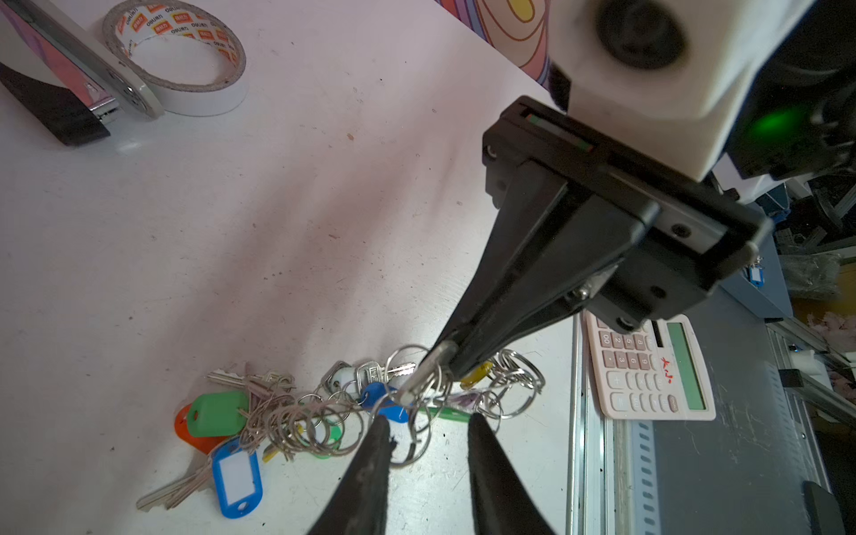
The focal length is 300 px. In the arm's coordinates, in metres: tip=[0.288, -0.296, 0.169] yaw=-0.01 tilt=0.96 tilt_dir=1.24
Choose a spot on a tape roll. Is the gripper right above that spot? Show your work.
Tape roll: at (194, 99)
Going straight down, the gripper lands at: (343, 419)
Error right in the image ≈ -0.144 m
Error up in the image ≈ 0.219 m
Image right, in the arm's axes = (cos(yaw), sin(yaw)) = (cos(-0.01), sin(-0.01)) = (1.000, -0.010)
Image up, in the arm's axes = (-sin(yaw), cos(yaw)) = (0.010, 1.000)
Move = error right * image right + error up * image up = -0.144 * (1.000, -0.010) + 0.219 * (0.010, 1.000) = (-0.142, 0.220) m
New position = tip + move = (0.288, -0.296) + (-0.142, 0.220) = (0.146, -0.076) m
Distance to move = sqrt((-0.142)^2 + 0.220^2) = 0.262 m
Lined up (within 0.02 m)? 0.262 >= 0.02, so no
